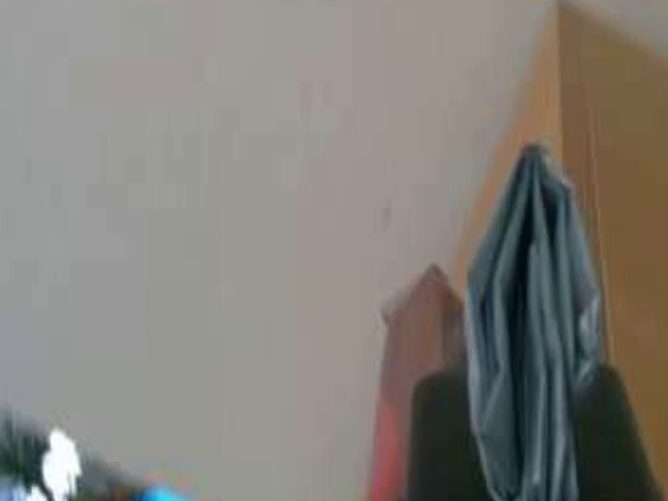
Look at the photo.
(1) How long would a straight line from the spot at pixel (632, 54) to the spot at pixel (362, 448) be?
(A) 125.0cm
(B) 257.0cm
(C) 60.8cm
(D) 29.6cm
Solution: (D) 29.6cm
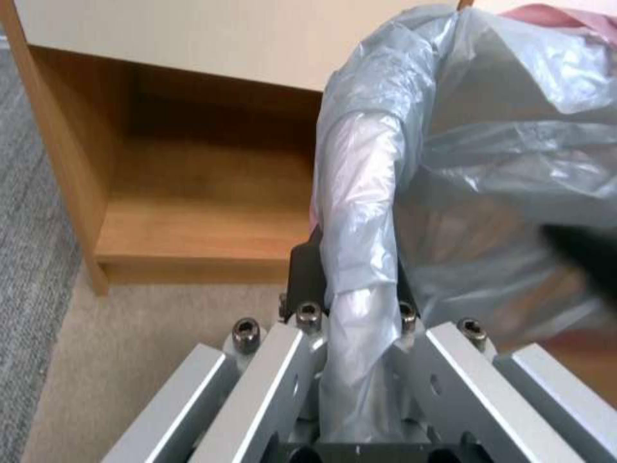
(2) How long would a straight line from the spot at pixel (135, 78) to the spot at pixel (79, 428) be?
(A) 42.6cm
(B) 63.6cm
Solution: (A) 42.6cm
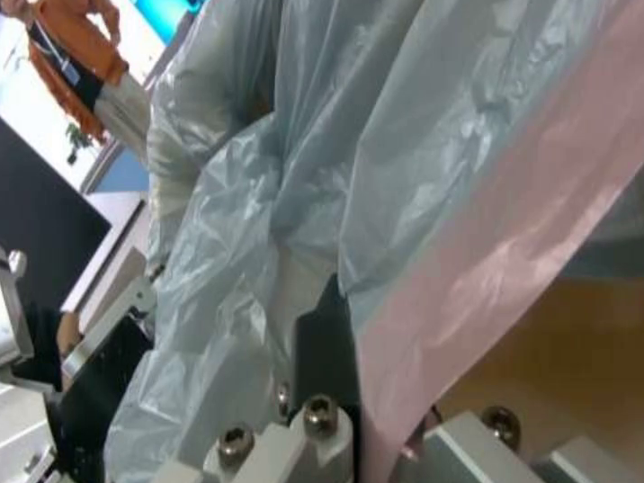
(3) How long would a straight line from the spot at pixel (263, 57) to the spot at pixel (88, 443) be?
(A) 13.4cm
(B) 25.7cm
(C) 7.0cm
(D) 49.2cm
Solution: (A) 13.4cm
